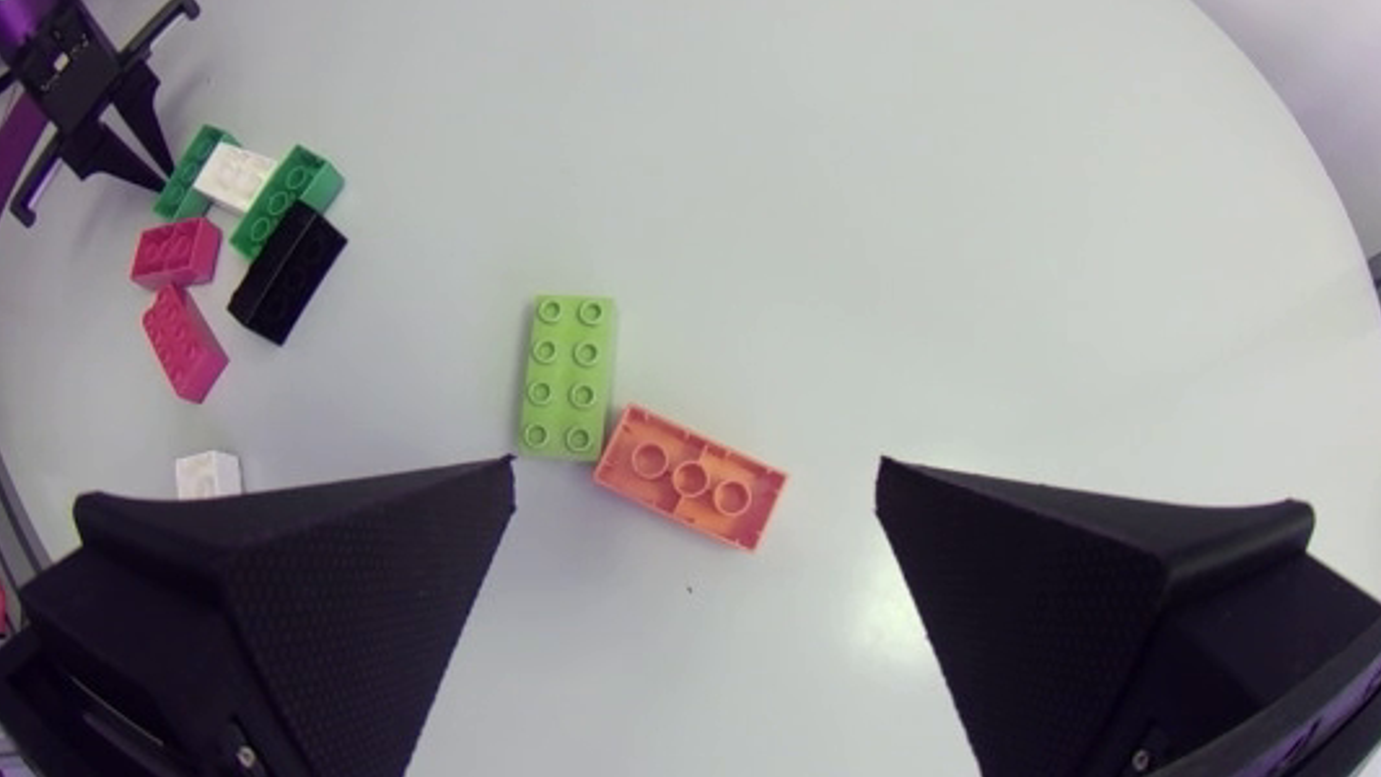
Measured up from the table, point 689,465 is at 1.8 cm.
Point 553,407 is 1.9 cm above the table.
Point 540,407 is 1.9 cm above the table.
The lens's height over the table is 23.0 cm.
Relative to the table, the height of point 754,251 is 0.0 cm.
